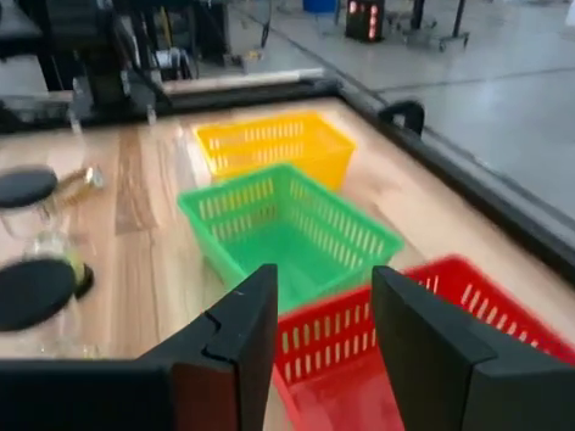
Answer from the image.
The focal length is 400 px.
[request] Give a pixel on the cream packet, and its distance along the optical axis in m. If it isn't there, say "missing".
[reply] missing
